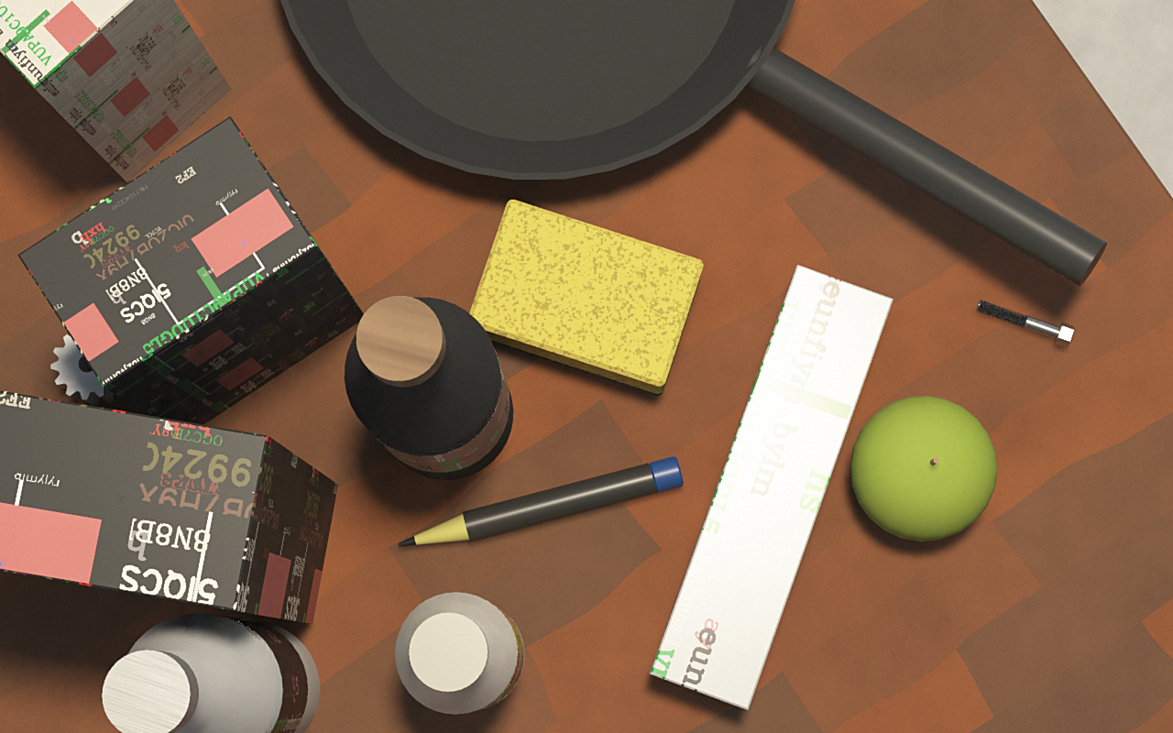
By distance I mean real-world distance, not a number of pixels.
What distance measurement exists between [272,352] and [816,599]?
10.31 inches

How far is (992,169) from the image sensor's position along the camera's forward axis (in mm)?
1033

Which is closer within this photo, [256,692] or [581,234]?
[256,692]

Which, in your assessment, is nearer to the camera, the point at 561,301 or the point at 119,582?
the point at 119,582

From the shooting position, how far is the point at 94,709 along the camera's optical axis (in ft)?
3.297

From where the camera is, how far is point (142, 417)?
0.809 m

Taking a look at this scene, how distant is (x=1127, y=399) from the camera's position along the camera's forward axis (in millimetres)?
1018

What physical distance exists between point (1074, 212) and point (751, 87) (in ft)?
0.524

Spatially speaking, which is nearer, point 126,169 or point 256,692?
point 256,692

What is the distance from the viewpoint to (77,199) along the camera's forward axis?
1.036 metres

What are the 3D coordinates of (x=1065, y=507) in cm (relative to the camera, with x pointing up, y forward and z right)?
(-6.2, 101.2, 21.3)

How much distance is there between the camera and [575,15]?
40.97 inches

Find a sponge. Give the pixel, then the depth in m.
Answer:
[586, 297], 0.990 m

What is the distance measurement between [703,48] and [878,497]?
8.83 inches

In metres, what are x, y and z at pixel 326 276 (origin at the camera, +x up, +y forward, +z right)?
(0.036, 0.908, -0.104)

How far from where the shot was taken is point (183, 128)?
1035 mm

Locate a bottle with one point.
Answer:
(429, 386)

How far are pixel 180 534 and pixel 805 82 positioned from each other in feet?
1.159

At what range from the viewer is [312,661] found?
0.999m
